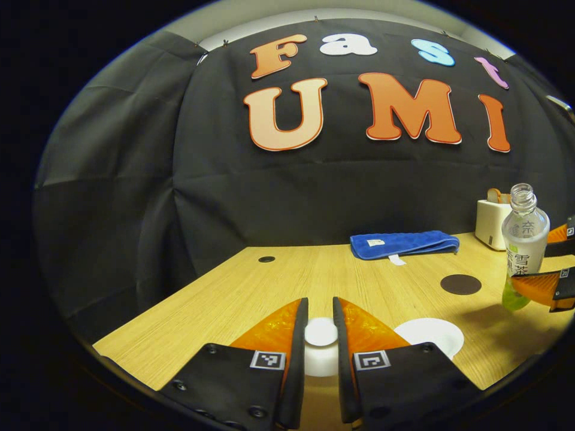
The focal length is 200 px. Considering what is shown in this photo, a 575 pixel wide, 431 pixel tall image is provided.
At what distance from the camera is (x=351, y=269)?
477 millimetres

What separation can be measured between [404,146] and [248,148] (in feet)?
1.810

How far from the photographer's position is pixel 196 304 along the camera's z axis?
32.5cm

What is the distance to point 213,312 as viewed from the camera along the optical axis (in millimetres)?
303

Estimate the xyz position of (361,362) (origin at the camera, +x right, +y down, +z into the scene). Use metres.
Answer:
(0.028, 0.072, 0.054)

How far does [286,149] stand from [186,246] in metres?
0.575

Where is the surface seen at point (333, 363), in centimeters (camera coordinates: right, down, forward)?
(2.0, 8.9, 7.0)

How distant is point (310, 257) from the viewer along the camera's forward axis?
23.83 inches

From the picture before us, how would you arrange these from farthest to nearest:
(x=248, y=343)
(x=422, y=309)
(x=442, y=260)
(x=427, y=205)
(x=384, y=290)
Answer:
1. (x=427, y=205)
2. (x=442, y=260)
3. (x=384, y=290)
4. (x=422, y=309)
5. (x=248, y=343)

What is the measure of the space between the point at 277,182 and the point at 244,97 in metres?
0.420

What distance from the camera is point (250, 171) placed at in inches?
27.01

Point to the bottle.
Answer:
[524,245]

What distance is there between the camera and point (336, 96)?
53.6 centimetres

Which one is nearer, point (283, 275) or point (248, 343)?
point (248, 343)

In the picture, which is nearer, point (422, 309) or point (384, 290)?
point (422, 309)

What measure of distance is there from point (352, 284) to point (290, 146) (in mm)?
537

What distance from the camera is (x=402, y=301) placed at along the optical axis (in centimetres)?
27.5

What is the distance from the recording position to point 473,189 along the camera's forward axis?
0.426 meters
